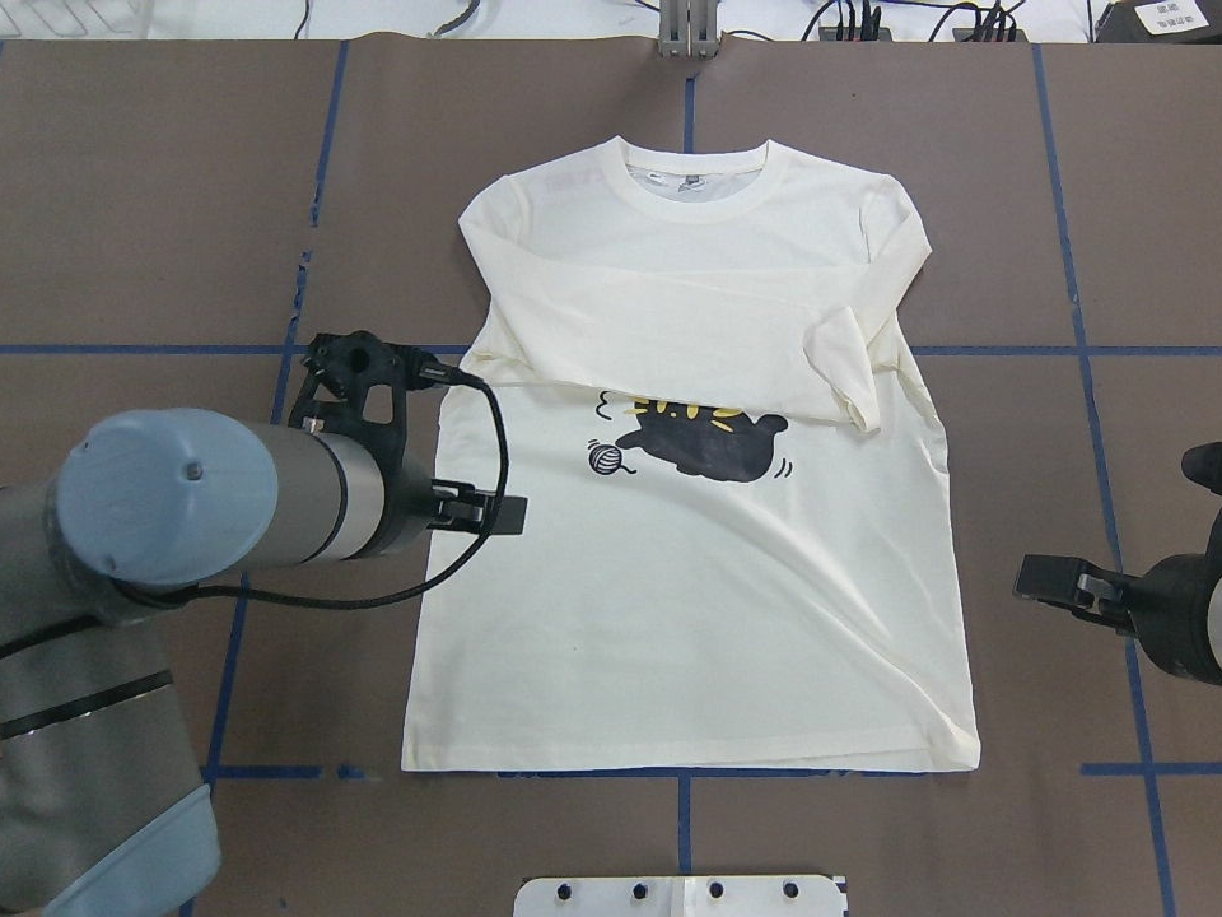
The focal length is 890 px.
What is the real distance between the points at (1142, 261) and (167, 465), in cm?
91.1
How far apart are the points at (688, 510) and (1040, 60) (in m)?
0.684
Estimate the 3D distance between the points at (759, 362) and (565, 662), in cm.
34.4
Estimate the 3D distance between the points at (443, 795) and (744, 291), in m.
0.552
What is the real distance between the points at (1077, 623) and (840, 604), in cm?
21.5
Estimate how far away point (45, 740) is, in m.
0.409
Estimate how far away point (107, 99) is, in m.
1.000
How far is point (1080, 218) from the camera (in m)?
0.965
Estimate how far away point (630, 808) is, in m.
0.746
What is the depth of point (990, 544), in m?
0.828
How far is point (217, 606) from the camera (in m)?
0.802
